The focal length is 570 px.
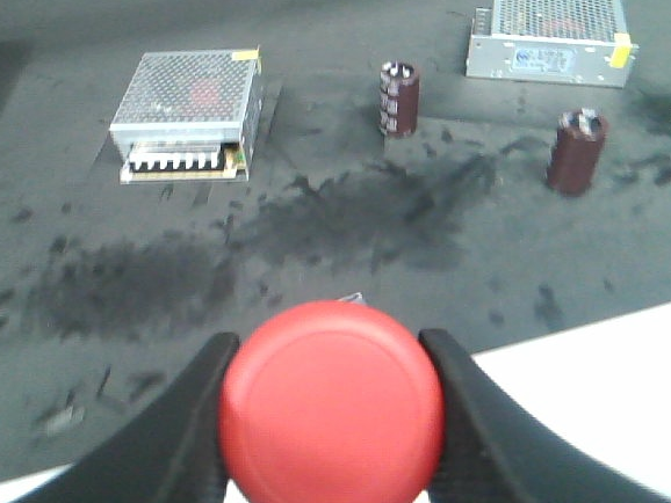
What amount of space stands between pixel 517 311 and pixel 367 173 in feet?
0.50

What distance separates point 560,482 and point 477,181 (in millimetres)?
360

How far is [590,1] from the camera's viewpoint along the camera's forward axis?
50.3 centimetres

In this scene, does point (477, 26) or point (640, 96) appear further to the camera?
point (477, 26)

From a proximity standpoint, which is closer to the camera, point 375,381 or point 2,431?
point 375,381

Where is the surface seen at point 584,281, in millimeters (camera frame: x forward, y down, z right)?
(348, 18, 149)

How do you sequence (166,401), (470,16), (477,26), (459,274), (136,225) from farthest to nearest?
(470,16) → (477,26) → (136,225) → (459,274) → (166,401)

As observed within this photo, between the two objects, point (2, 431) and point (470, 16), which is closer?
point (2, 431)

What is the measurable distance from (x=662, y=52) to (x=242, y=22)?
1.332ft

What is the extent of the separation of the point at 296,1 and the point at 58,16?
0.874 ft

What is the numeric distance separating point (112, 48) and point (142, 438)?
0.58m

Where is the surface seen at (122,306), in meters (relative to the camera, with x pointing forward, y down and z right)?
(0.354, 0.034, -0.131)

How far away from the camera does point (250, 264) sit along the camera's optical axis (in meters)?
0.37

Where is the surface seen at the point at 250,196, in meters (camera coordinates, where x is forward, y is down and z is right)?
(0.415, -0.040, -0.062)

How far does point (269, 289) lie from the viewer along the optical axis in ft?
1.17

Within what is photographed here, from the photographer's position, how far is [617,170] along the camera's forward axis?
412mm

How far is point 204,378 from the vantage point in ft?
0.31

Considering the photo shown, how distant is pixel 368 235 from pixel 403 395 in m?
0.29

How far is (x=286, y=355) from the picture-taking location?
0.10 m

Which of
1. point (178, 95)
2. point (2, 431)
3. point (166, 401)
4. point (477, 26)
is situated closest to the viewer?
point (166, 401)

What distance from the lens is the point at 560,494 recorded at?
66 millimetres

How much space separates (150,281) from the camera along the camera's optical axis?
0.37 m

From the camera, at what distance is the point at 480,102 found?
477mm
